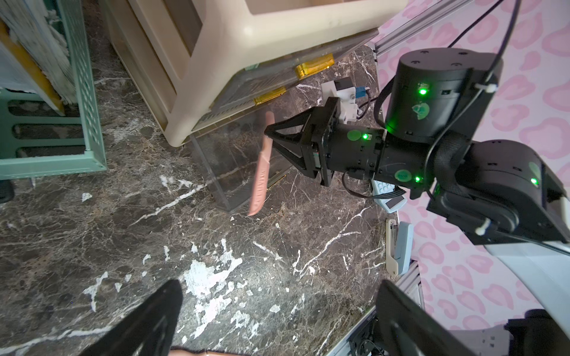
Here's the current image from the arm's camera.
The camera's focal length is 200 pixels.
Prompt: Say the depth of the surface at <314, 279>. I need it in inches. No need to be exact. Use a full sentence.
Response: The distance from the camera to the surface at <314, 279> is 17 inches.

Prompt: Estimate the distance between the camera and the surface at <357, 176>. I need it in inches. No need to be exact. Use a full sentence.
Response: By my estimate, the surface at <357, 176> is 9 inches from the camera.

Prompt: How much distance separates the camera from the surface at <377, 283>? I need it in inches. No need to be exact. Use a full sentence.
Response: The surface at <377, 283> lies at roughly 23 inches from the camera.

Prompt: How far from the camera would you say the surface at <337, 126> is? I need it in inches. No need to be exact. Use a full sentence.
Response: From the viewpoint of this photo, the surface at <337, 126> is 10 inches away.

Prompt: The surface at <370, 161> is how far from the camera? I need it in inches. No need to be exact. Use a full sentence.
Response: From where the picture was taken, the surface at <370, 161> is about 9 inches away.

Prompt: Between the surface at <370, 161> and the surface at <426, 154>, what's the distance? I need it in inches. No need to be exact. Use a full sentence.
Response: A straight line from the surface at <370, 161> to the surface at <426, 154> would be 2 inches long.

Prompt: distance camera the surface at <511, 82>
I need it in inches. No need to be exact. Use a full sentence.
Response: The surface at <511, 82> sits 20 inches from the camera.

